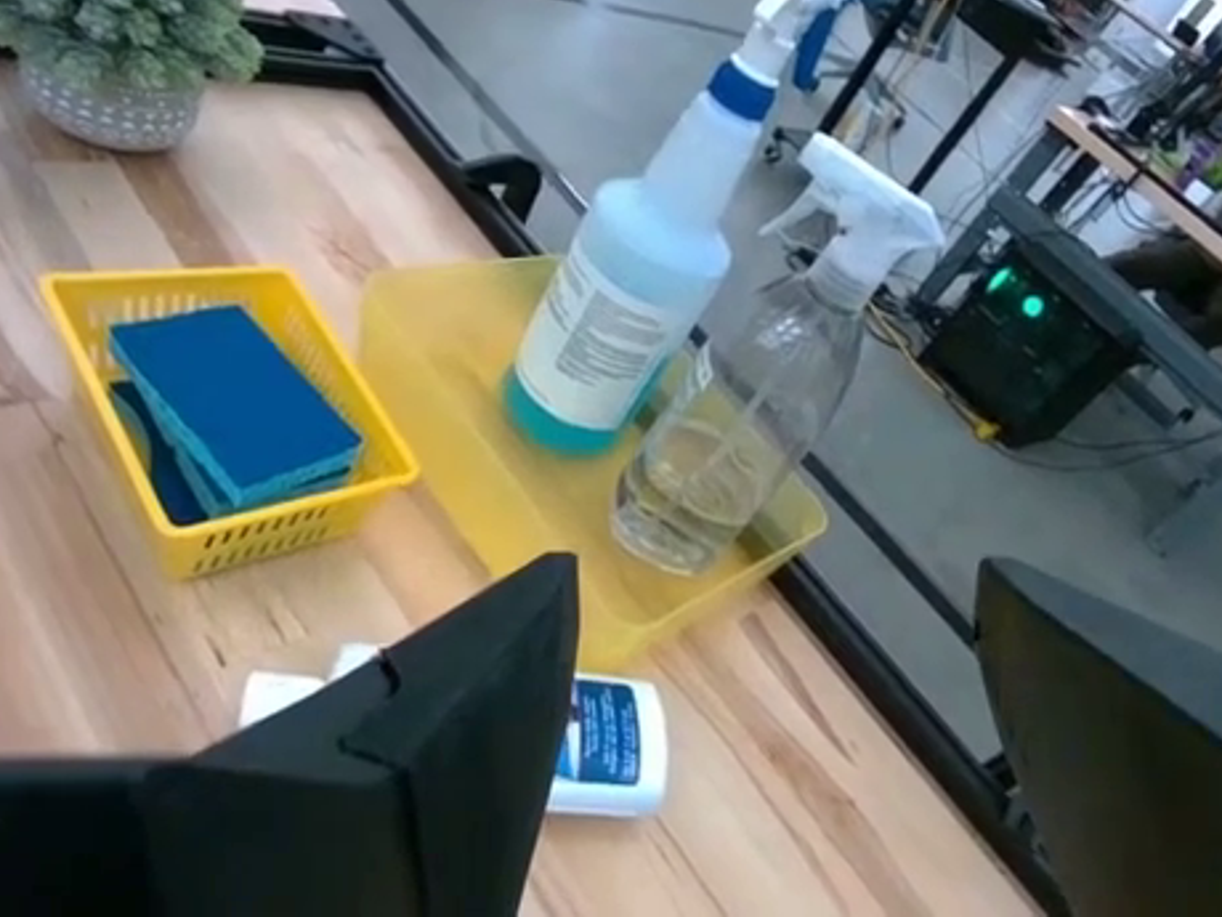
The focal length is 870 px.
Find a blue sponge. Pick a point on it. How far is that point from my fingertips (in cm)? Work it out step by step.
Where the fingertips would meet: pixel (781, 590), depth ≈ 10.9 cm
Blue sponge: pixel (259, 429), depth ≈ 38.9 cm
Ahead = object depth − fingertip depth = 38.9 − 10.9 = 28.0 cm
Right of the fingertips ≈ -20.9 cm
Down from the fingertips ≈ -2.5 cm
Distance = √(ahead² + right² + down²) = √(28.0² + (-20.9)² + (-2.5)²) = 35.0 cm
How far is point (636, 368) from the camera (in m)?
0.51
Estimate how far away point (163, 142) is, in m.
0.54
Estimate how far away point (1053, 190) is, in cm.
291.0
